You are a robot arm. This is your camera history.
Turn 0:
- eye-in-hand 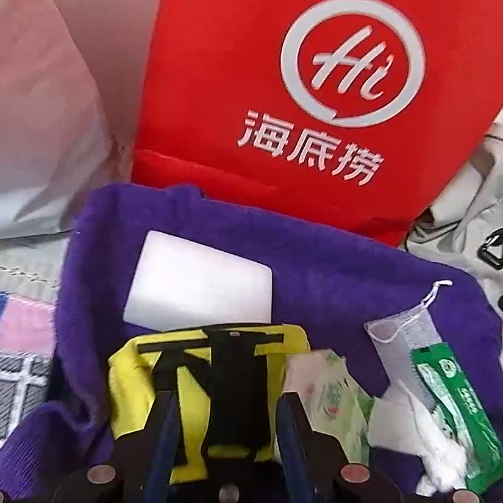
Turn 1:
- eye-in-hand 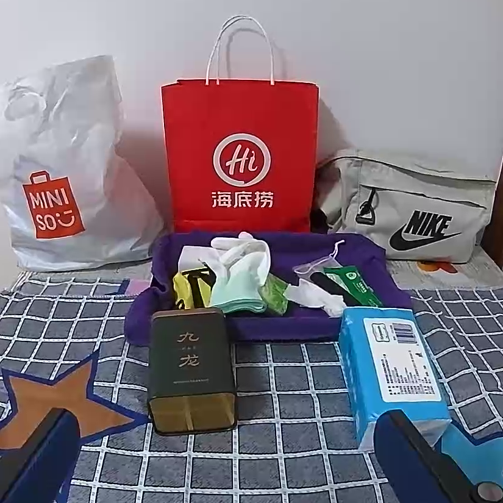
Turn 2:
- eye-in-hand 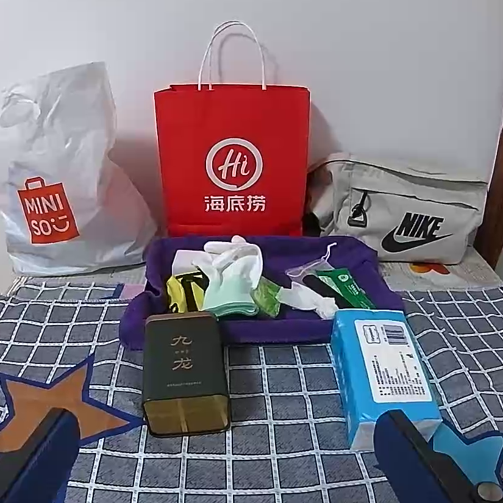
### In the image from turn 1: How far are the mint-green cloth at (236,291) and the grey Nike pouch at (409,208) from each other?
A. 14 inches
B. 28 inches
A

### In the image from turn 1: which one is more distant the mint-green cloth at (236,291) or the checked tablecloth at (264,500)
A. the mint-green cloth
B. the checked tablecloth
A

